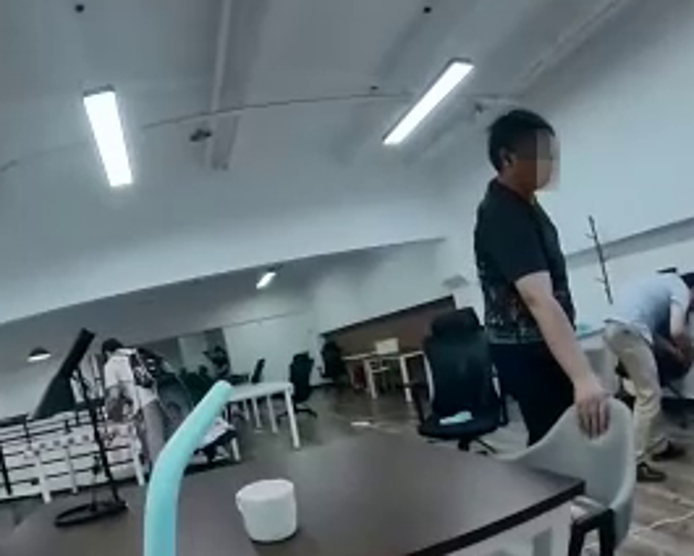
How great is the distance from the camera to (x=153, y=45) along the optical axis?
280.3cm

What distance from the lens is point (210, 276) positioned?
4.380m

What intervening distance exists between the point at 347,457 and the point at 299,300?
16.494 feet

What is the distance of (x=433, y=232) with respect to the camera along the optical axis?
5.546 metres

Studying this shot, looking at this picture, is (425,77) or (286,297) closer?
(425,77)

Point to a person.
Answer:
(527,305)

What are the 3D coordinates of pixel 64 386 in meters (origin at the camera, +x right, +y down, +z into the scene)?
(-0.689, 0.245, 0.789)

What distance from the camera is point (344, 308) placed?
6.313 meters

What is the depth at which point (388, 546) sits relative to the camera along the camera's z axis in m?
0.531

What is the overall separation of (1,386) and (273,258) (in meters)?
3.938

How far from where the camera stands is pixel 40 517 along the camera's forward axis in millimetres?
703

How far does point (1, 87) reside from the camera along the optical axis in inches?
91.86

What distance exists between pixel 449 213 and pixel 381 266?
158.0 centimetres

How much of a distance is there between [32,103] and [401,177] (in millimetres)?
4296

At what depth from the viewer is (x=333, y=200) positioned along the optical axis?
5136 millimetres

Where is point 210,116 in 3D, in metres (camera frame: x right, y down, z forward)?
(-0.938, -1.271, 2.989)

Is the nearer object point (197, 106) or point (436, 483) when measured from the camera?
point (436, 483)

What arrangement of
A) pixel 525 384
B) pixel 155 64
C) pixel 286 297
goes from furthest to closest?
1. pixel 286 297
2. pixel 155 64
3. pixel 525 384
